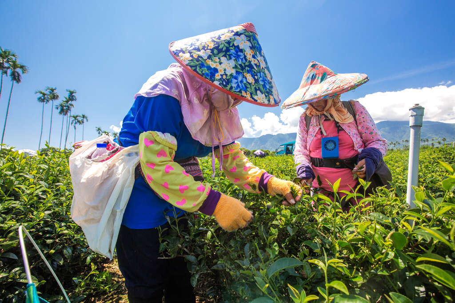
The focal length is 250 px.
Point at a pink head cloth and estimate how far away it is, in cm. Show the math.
Location: (197, 106)
Endpoints: (155, 73), (240, 137)
Size in the image = √((240 - 155)² + (137 - 73)²) = 106 px
Real size ≈ 38.2 cm
Distance = focal length × real size / size in the image = 250 × 38.2 / 106 = 90.1 cm
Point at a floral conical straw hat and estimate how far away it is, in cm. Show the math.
Location: (230, 63)
Endpoints: (171, 42), (280, 99)
Size in the image = √((280 - 171)² + (99 - 42)²) = 123 px
Real size ≈ 38.6 cm
Distance = focal length × real size / size in the image = 250 × 38.6 / 123 = 78.5 cm
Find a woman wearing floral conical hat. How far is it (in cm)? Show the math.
Location: (333, 133)
Endpoints: (320, 64), (348, 208)
Size in the image = √((348 - 320)² + (208 - 64)²) = 147 px
Real size ≈ 86.7 cm
Distance = focal length × real size / size in the image = 250 × 86.7 / 147 = 147.4 cm
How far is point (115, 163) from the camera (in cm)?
89.6
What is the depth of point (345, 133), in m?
1.48
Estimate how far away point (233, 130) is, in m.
1.11
